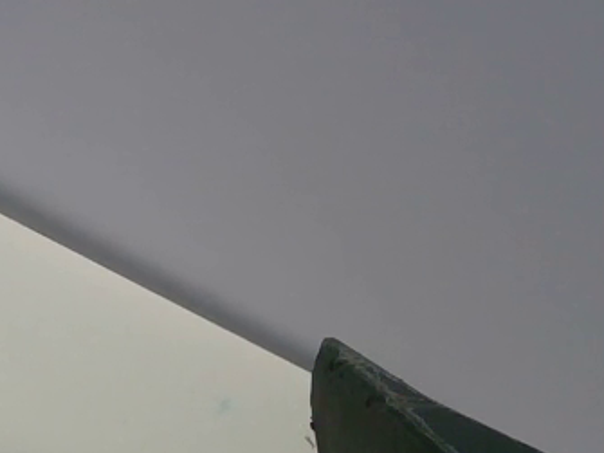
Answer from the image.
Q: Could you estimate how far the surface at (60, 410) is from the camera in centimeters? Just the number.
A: 53.4
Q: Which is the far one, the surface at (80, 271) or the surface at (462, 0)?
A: surface at (80, 271)
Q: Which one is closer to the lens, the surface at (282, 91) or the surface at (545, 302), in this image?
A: surface at (282, 91)
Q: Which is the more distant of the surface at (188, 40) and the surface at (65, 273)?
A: surface at (65, 273)
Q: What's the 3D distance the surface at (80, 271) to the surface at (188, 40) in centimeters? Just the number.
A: 21.8
